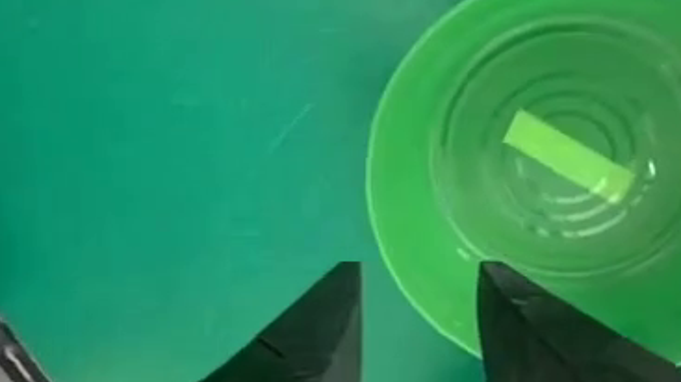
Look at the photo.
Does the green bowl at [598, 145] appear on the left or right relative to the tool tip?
From the hand's current position, the green bowl is to the right.
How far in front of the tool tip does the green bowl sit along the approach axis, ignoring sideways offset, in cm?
Along the tool axis, the green bowl sits beyond the tool tip by 10.7 centimeters.
